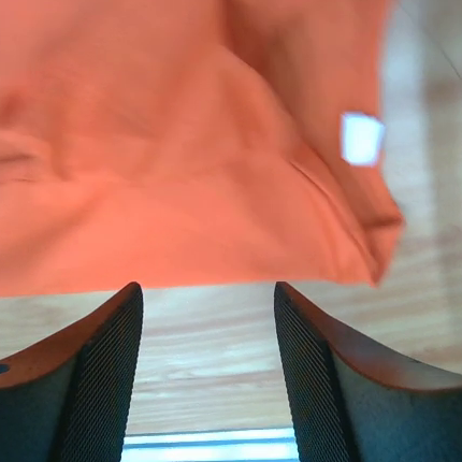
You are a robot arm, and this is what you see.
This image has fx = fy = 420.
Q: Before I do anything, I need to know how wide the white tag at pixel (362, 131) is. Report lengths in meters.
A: About 0.023 m, judging by the image.
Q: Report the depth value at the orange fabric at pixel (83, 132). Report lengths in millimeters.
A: Depth: 270 mm.
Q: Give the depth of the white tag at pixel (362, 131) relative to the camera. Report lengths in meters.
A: Close to 0.239 m.
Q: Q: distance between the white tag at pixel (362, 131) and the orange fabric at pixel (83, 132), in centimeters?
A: Best guess: 17.3 cm.
